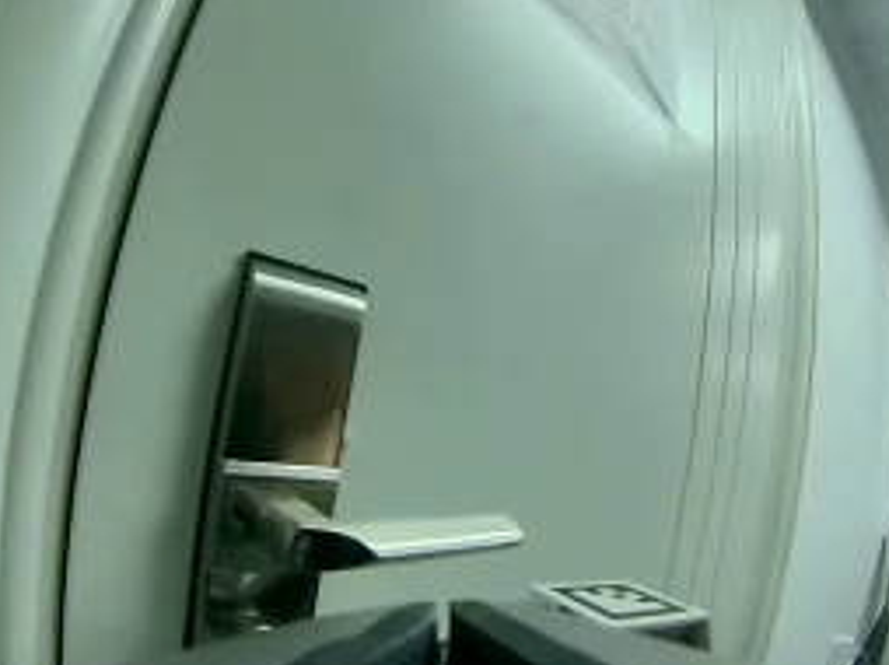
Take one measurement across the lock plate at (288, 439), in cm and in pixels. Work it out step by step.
Physical span: about 6.7 cm
Opposite edges: (212, 446), (340, 468)
Span in the image = sqrt((340 - 212)^2 + (468 - 446)^2) = 130 px
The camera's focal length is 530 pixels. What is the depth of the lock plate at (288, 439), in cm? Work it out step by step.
Distance from the camera = focal length * physical span / span in the image = 530 * 6.7 / 130 = 27.3 cm
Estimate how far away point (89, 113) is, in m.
0.202
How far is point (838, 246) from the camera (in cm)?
104.3
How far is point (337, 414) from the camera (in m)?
0.277
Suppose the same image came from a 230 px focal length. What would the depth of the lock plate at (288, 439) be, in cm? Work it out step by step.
Distance from the camera = focal length * physical span / span in the image = 230 * 6.7 / 130 = 11.9 cm
